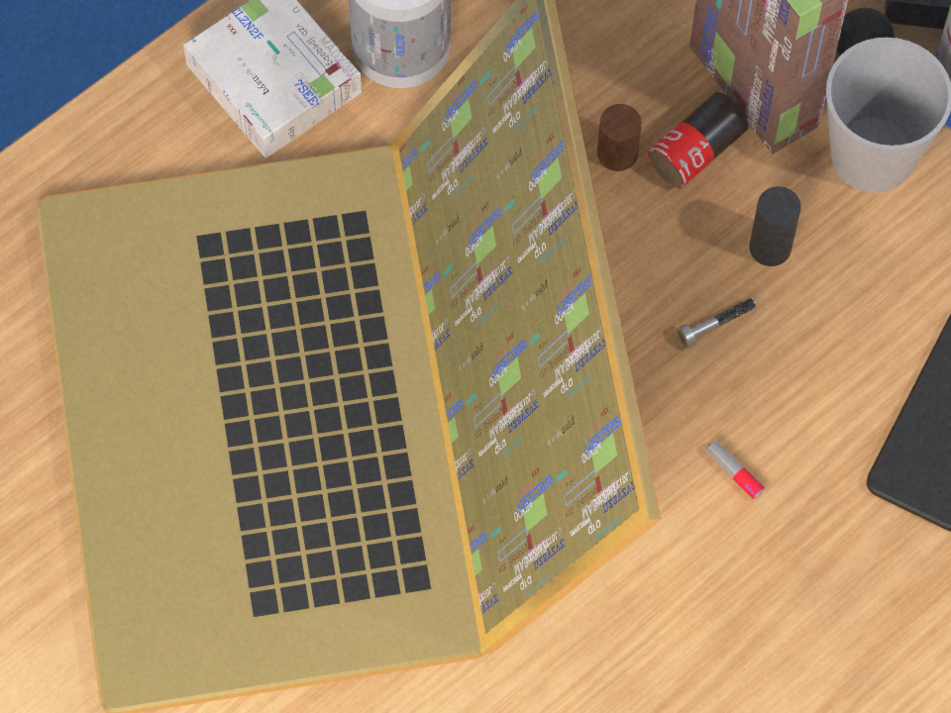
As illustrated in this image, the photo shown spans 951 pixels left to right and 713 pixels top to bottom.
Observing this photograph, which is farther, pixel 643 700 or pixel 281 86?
pixel 281 86

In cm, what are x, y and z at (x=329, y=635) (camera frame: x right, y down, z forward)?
(-9.0, 17.1, 198.2)

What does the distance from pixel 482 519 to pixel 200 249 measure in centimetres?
26.9

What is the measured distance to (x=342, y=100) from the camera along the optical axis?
213.1 cm

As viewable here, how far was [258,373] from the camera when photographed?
6.722 ft

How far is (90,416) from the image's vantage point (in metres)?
2.038

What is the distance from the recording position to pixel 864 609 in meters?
2.003

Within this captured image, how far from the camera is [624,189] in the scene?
83.31 inches

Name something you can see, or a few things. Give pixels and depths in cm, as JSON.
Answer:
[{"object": "battery", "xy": [697, 140], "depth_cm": 209.5}, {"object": "cylinder", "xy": [619, 137], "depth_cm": 208.2}]

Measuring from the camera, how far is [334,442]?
79.95 inches

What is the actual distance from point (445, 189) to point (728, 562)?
0.970 ft

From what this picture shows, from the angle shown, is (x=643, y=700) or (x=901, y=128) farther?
(x=901, y=128)

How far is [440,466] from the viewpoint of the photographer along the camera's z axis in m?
2.026

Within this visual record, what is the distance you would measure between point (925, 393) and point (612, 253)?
0.222 meters

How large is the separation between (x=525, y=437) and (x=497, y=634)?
124 mm

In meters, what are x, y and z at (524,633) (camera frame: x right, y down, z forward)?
(0.030, 0.171, 1.996)

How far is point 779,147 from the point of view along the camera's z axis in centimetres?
212.2
